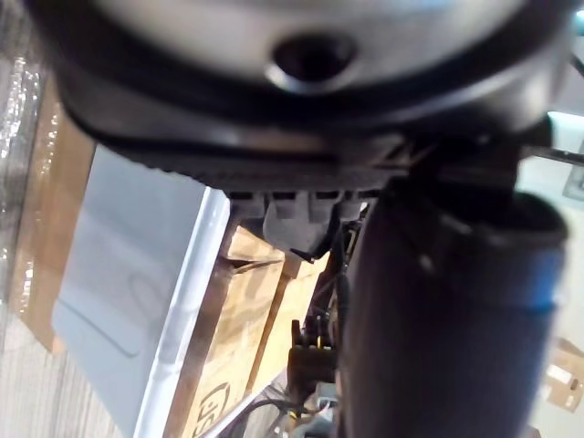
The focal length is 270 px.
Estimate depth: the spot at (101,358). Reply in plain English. Roughly 399 mm.
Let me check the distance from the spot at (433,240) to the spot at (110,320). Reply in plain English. Around 460 mm, point to point.
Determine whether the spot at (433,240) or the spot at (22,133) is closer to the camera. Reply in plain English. The spot at (433,240) is nearer the lens.
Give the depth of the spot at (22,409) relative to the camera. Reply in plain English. I'd estimate 743 mm.
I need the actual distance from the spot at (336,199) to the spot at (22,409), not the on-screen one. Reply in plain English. The distance is about 1167 mm.
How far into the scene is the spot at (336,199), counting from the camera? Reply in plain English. It's about 73 mm away.
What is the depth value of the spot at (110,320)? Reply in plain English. The camera is 380 mm from the spot at (110,320).
